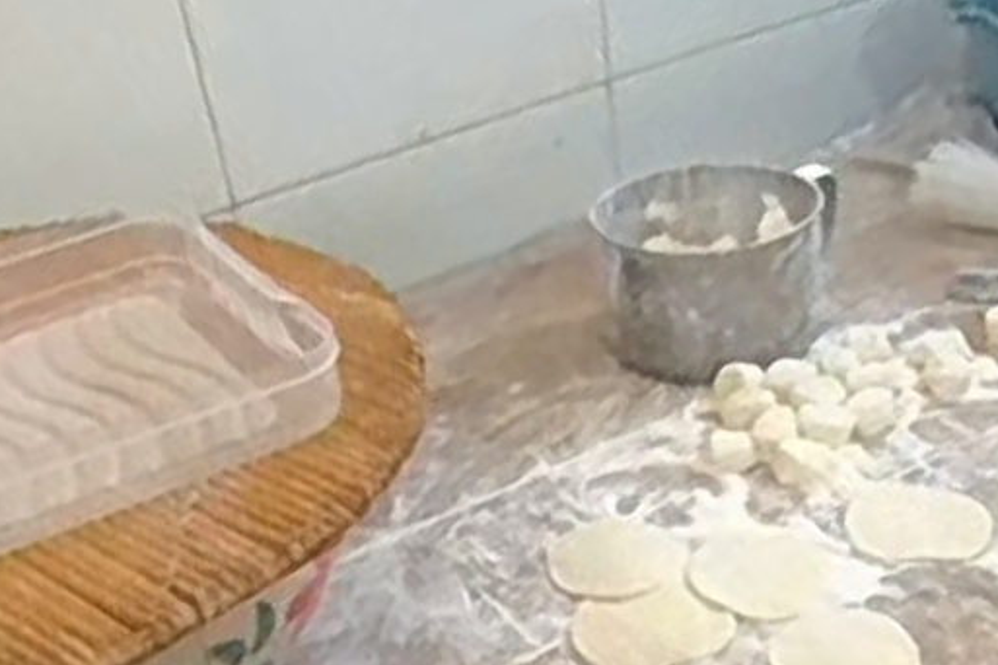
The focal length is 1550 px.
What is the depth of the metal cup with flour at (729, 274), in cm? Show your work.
Edge pixels: (590, 223), (834, 223)
Real size: about 15.6 cm
Size in pixels = 834 - 590 = 244 px
Distance from the camera = focal length * real size / size in pixels = 1550 * 15.6 / 244 = 99.1 cm
